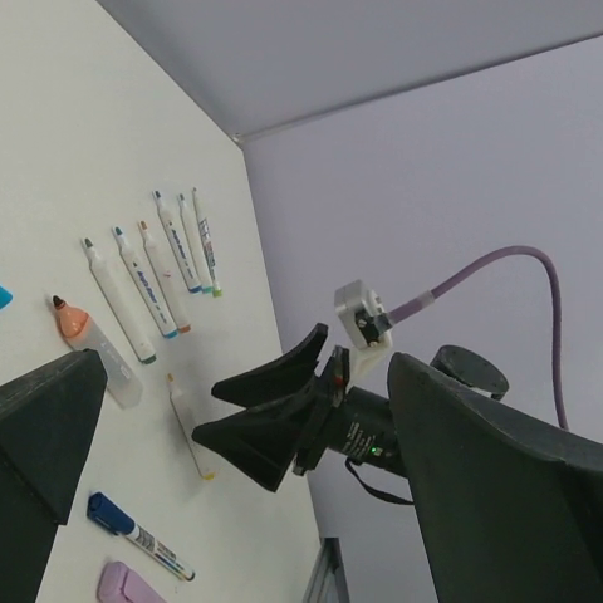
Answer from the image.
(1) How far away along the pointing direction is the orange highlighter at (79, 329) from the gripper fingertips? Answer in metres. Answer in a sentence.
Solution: The fingertips would draw level with the orange highlighter at (79, 329) after a forward move of 0.098 m.
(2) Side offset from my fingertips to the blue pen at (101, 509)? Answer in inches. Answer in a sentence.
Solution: The side-to-side move that centers the gripper on the blue pen at (101, 509) is 3.6 in left.
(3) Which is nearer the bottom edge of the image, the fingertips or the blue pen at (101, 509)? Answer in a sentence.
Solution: The blue pen at (101, 509) is closer to the bottom edge than the fingertips.
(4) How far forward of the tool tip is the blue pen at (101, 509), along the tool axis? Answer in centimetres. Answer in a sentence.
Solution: The approach depth from the fingertips to the blue pen at (101, 509) is about 0.8 cm.
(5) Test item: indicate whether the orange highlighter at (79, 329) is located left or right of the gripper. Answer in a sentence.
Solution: To center on the orange highlighter at (79, 329), the arm must translate left.
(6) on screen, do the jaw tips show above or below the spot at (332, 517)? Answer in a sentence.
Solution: In the photo, the jaw tips are above the spot at (332, 517).
